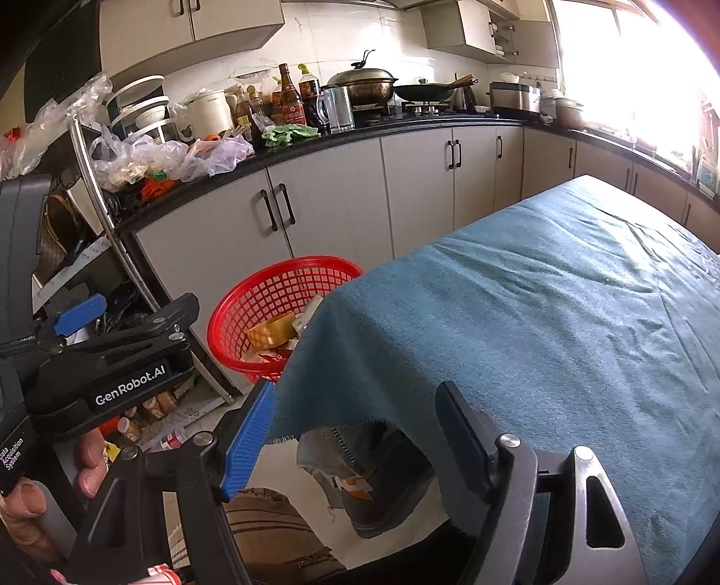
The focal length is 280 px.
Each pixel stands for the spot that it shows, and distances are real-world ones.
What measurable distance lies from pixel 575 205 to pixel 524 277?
254 millimetres

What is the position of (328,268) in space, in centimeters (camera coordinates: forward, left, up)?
(38.6, 3.7, 5.9)

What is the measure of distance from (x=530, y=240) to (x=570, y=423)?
0.622ft

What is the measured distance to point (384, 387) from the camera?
17.4 cm

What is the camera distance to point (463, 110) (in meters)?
1.30

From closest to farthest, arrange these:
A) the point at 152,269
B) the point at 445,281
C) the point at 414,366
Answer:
the point at 414,366
the point at 445,281
the point at 152,269

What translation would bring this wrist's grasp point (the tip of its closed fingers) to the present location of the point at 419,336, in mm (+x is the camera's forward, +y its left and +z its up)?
(37, -39, 21)

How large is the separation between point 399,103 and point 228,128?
0.93 meters

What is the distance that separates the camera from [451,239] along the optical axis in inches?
9.55

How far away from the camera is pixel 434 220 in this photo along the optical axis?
3.652 ft

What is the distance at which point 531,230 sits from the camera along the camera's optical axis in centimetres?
24.0

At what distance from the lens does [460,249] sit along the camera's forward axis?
22.8 centimetres

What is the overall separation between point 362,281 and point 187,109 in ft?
3.11

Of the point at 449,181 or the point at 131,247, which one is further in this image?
the point at 449,181

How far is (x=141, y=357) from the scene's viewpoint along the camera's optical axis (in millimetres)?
88

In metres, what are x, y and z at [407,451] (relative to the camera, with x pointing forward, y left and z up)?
(0.292, -0.062, -0.167)

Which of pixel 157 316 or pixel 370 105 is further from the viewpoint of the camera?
pixel 370 105

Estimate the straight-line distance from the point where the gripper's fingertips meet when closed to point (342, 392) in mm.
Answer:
92

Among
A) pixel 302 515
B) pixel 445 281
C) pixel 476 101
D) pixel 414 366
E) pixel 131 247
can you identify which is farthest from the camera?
pixel 476 101

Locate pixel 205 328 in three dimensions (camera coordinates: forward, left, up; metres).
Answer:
(0.762, 0.460, -0.054)

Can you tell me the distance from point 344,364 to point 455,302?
0.306ft

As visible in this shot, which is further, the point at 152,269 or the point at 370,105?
the point at 370,105

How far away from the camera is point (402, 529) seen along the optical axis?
0.58 m

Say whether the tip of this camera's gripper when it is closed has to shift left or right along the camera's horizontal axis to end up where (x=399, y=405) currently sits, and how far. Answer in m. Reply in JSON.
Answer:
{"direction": "right", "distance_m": 0.026}

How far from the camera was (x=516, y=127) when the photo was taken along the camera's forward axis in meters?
1.11

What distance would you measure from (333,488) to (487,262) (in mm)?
363

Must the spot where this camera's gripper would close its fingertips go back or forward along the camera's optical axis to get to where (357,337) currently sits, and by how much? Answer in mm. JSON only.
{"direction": "forward", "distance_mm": 61}
